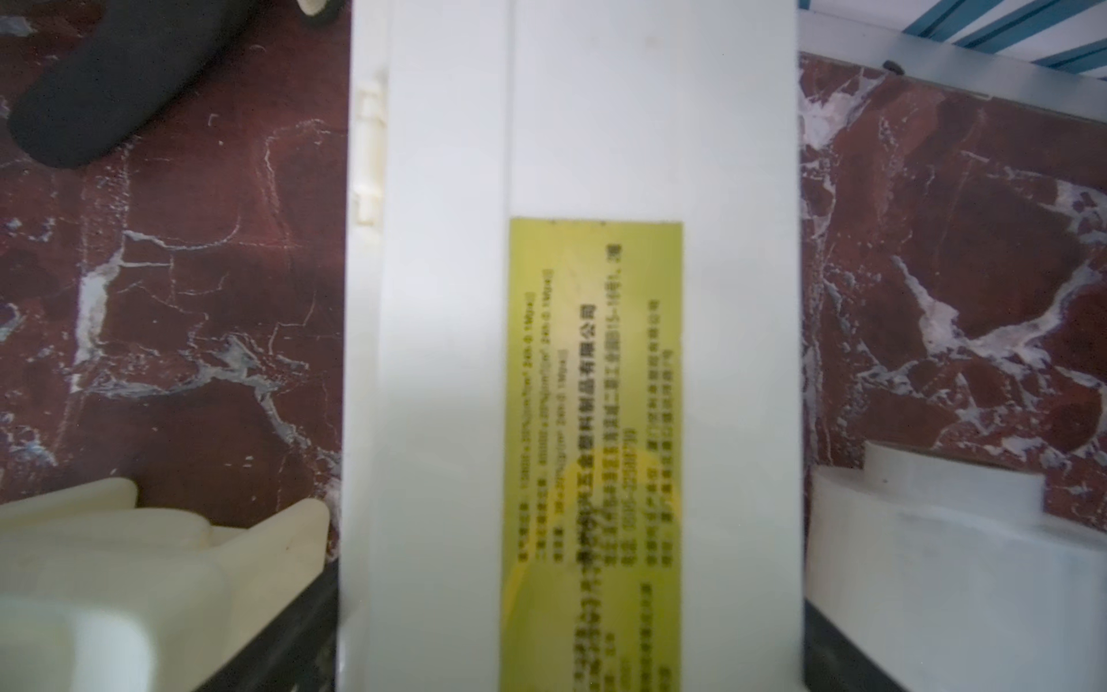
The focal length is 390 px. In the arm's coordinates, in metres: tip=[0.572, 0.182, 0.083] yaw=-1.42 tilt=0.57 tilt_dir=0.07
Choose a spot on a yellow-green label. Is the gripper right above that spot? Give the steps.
Yellow-green label: at (590, 625)
Going straight down, the gripper lands at: (546, 562)
Gap right in the image: about 0.006 m
Gap up in the image: about 0.003 m
Image right, in the arm's axes = (cos(yaw), sin(yaw)) = (cos(-1.42), sin(-1.42)) = (0.150, -0.989)
Image up, in the arm's axes = (-sin(yaw), cos(yaw)) = (0.989, 0.150)
Move = gap right * image right + gap up * image up = 0.006 * (0.150, -0.989) + 0.003 * (0.989, 0.150) = (0.004, -0.005) m
Target = tip + move = (0.572, 0.182) + (0.004, -0.005) = (0.576, 0.177) m
Distance to move = sqrt(0.004^2 + (-0.005)^2) = 0.006 m
Lined up (within 0.02 m)? 0.006 < 0.02, so yes
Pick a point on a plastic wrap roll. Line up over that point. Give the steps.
Plastic wrap roll: at (959, 582)
Going straight down, the gripper lands at: (546, 562)
Gap right in the image: about 0.112 m
Gap up in the image: about -0.008 m
Image right, in the arm's axes = (cos(yaw), sin(yaw)) = (cos(-1.42), sin(-1.42)) = (0.150, -0.989)
Image up, in the arm's axes = (-sin(yaw), cos(yaw)) = (0.989, 0.150)
Move = gap right * image right + gap up * image up = 0.112 * (0.150, -0.989) + (-0.008) * (0.989, 0.150) = (0.009, -0.112) m
Target = tip + move = (0.572, 0.182) + (0.009, -0.112) = (0.581, 0.070) m
Distance to move = sqrt(0.009^2 + (-0.112)^2) = 0.112 m
Lined up before moving (within 0.02 m)? 0.112 >= 0.02, so no
